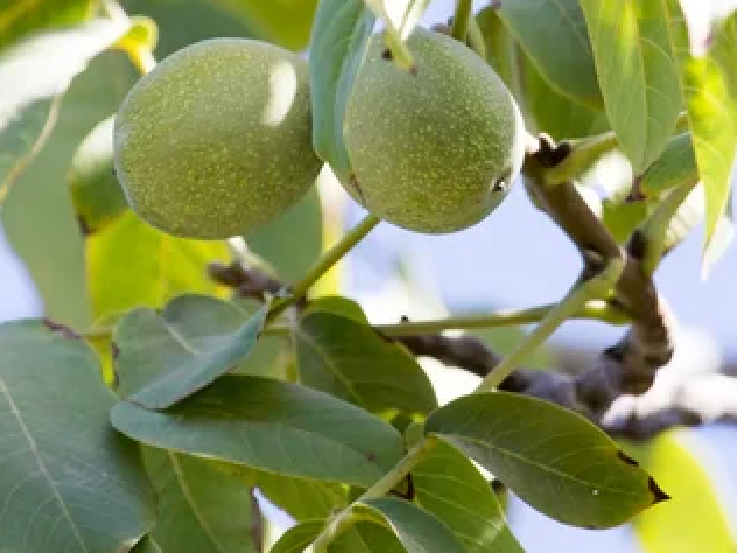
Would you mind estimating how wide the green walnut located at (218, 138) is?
Roughly 3.9 cm.
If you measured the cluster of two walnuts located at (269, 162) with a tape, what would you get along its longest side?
It comes to about 8.3 cm.
